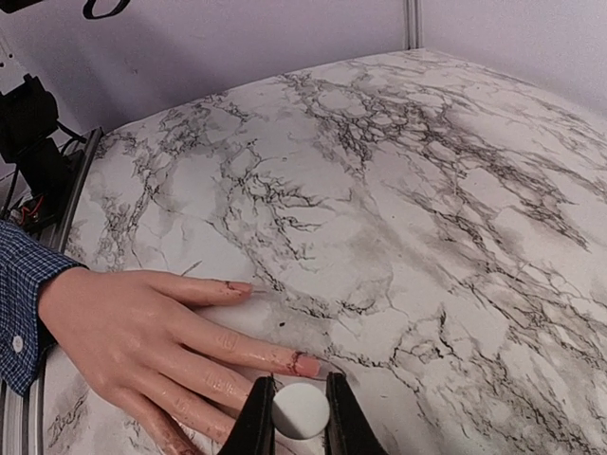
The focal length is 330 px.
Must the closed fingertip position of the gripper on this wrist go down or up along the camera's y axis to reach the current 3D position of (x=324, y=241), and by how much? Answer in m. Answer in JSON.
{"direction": "up", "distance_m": 0.040}

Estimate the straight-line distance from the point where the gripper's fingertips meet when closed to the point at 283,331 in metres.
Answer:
0.081

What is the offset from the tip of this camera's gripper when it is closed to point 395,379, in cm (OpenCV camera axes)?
(4.8, 2.4, 4.9)

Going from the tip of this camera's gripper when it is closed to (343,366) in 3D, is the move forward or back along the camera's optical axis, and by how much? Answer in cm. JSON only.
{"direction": "forward", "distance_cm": 5.9}

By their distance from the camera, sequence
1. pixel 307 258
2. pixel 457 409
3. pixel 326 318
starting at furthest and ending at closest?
1. pixel 307 258
2. pixel 326 318
3. pixel 457 409

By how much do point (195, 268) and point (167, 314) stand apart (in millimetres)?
66

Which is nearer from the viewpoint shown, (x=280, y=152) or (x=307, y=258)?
(x=307, y=258)

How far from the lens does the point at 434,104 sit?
37.6 centimetres

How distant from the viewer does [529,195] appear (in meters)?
0.224

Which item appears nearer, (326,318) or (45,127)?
(326,318)

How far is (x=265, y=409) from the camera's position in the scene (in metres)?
0.070

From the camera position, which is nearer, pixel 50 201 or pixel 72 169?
pixel 50 201

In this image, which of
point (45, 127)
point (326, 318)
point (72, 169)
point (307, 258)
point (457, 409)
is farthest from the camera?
point (72, 169)

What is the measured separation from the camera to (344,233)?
22.5 cm

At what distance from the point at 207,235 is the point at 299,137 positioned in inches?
6.33

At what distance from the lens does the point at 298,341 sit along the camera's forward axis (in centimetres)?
16.8

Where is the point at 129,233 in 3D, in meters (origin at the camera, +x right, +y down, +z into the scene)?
(-0.146, 0.008, 0.263)

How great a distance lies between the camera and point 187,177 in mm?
320

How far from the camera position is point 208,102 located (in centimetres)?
50.6

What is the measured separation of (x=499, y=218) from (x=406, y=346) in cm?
13.0

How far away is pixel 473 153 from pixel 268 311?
0.244m

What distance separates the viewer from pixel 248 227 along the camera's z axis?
0.806 ft

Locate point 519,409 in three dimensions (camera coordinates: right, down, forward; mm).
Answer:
(108, 89, 114)

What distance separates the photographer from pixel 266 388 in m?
0.077

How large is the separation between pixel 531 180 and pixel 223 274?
0.270 meters

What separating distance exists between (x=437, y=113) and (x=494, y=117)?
7.5 cm

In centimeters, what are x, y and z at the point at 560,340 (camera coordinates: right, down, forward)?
(14.8, 6.5, 13.3)
